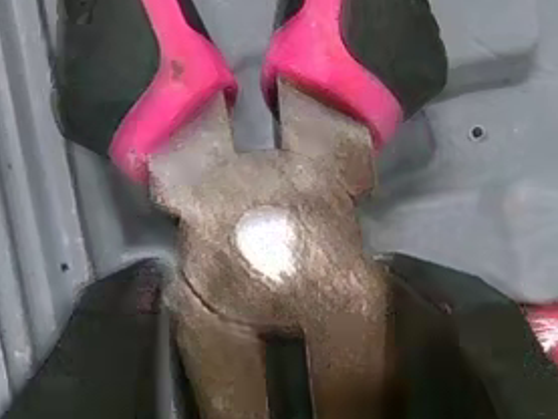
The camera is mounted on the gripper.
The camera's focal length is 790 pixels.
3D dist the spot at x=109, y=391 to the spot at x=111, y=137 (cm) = 3.7
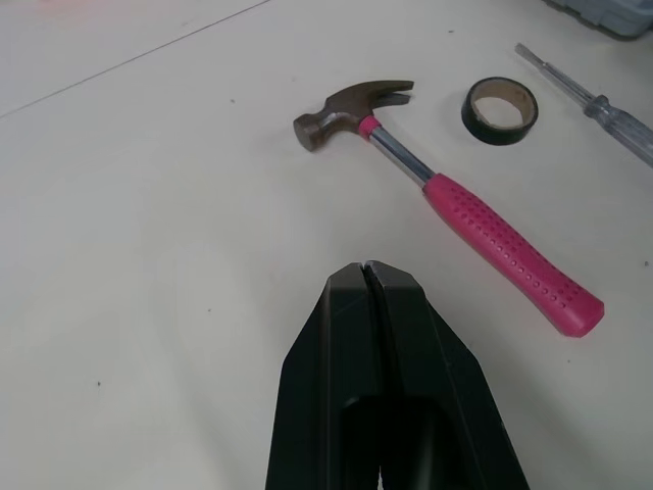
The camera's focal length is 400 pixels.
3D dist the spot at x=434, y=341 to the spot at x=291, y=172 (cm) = 16.6
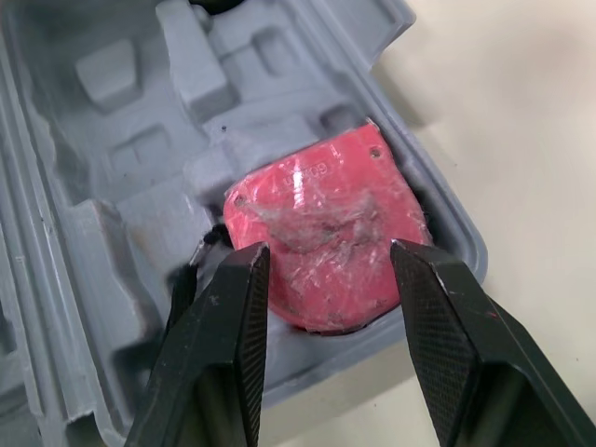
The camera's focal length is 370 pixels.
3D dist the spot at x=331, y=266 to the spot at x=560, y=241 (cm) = 7.3
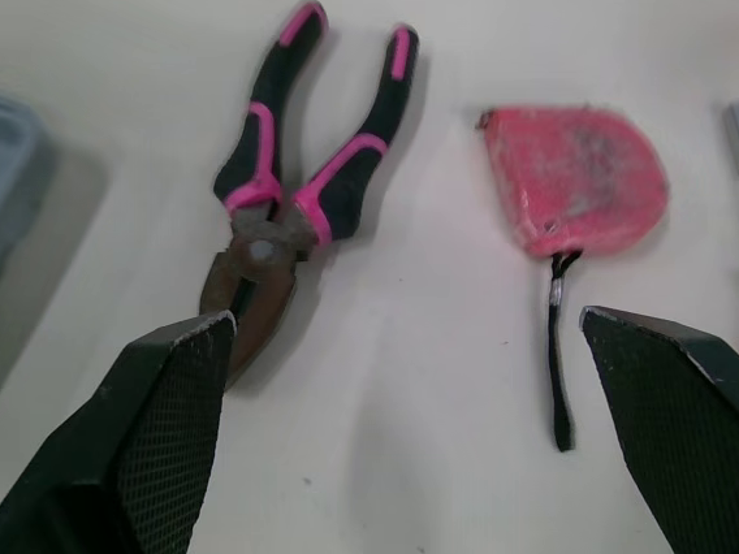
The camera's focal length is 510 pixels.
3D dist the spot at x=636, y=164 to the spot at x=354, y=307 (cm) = 10.9
